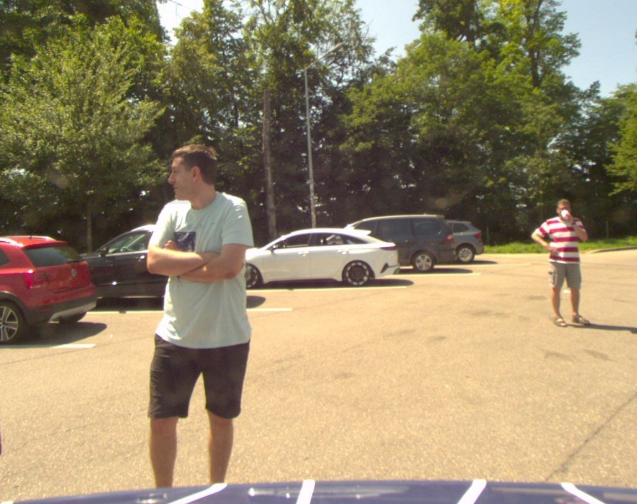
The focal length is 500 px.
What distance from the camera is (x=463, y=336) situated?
7.26 m

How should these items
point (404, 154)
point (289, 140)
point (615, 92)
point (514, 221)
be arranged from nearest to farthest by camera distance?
point (404, 154) → point (289, 140) → point (514, 221) → point (615, 92)

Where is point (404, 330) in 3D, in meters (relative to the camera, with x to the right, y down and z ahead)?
(1.32, 1.19, 7.76)

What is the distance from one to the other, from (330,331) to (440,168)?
869 inches

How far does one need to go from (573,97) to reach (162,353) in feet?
125

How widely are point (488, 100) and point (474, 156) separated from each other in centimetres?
480

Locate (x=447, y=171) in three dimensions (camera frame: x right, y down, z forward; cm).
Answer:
(724, -452, 2818)

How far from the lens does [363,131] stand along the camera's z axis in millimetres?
26391

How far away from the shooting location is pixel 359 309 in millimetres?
9660

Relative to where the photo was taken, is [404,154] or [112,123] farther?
[404,154]

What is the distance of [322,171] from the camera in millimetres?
27940

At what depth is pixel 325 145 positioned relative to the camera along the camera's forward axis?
90.1 ft

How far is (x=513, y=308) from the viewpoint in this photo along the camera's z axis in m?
9.37

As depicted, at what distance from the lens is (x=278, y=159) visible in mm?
27440

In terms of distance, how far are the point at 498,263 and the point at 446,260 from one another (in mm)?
4573

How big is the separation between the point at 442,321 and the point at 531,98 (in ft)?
83.6

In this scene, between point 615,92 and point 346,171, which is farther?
point 615,92

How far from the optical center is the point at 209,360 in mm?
2402

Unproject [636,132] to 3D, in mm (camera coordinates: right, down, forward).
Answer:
(16398, -6148, 25970)

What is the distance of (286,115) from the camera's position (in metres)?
28.7

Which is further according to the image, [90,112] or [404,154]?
[404,154]

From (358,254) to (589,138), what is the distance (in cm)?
3159

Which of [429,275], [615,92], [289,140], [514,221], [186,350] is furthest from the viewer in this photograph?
[615,92]
